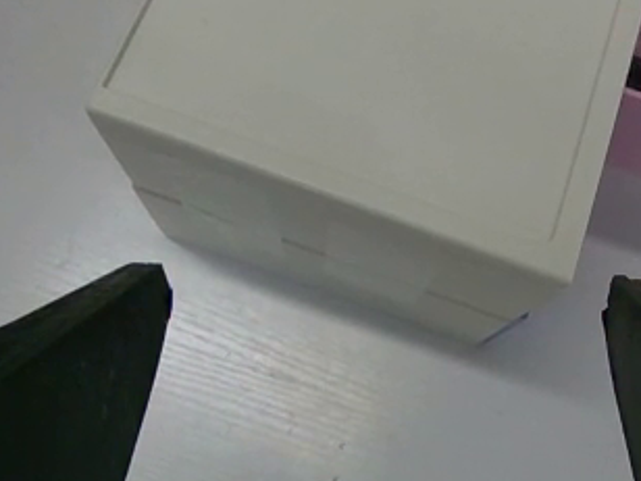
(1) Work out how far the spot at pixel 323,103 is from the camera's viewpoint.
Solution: 27.3 centimetres
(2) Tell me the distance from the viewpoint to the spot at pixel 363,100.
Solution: 27.3 centimetres
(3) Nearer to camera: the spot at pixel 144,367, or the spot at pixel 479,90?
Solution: the spot at pixel 144,367
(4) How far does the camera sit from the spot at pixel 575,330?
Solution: 41.7 centimetres
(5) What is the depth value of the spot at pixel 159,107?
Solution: 27.1 centimetres
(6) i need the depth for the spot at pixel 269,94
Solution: 27.4 centimetres
